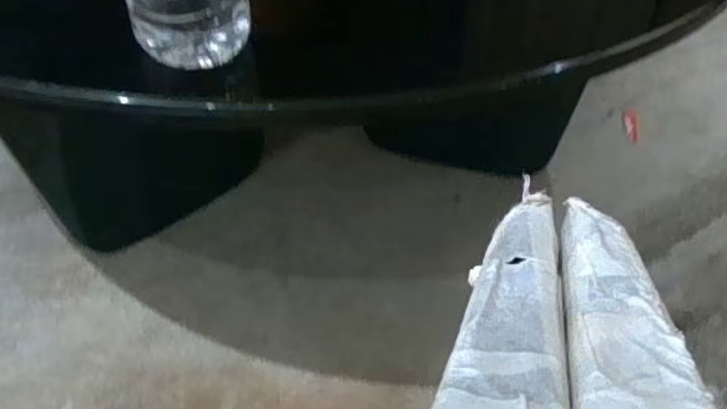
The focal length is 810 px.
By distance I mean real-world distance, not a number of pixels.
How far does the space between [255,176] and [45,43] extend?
526 mm

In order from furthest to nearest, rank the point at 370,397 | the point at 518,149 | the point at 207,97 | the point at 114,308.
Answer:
the point at 518,149 > the point at 114,308 > the point at 370,397 > the point at 207,97

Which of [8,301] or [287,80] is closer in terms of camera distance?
[287,80]

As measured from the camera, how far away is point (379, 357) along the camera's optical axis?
2.731ft

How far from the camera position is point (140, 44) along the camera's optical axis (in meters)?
0.48

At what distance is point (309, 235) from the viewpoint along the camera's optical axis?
947mm

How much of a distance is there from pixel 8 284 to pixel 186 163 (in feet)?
0.73

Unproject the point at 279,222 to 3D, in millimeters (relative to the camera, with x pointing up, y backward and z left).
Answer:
(-23, -959, 93)

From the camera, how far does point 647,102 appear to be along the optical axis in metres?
1.12

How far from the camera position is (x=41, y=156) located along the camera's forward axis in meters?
0.79

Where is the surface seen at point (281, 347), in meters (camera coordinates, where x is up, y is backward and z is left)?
(-0.148, -0.843, 0.082)

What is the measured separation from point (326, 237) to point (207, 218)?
0.449ft

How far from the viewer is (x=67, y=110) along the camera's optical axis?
465 mm

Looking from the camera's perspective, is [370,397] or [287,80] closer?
[287,80]

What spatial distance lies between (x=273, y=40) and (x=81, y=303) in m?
0.49

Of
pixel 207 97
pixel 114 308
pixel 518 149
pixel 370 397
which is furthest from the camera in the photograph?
pixel 518 149

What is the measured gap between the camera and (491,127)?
952mm

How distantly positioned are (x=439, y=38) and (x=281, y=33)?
0.309 feet

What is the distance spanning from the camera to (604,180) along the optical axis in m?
1.01

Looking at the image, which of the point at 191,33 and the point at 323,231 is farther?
the point at 323,231

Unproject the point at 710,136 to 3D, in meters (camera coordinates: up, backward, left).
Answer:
(0.095, -1.076, -0.480)

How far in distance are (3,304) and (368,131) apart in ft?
1.49

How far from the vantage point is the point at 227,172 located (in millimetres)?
962
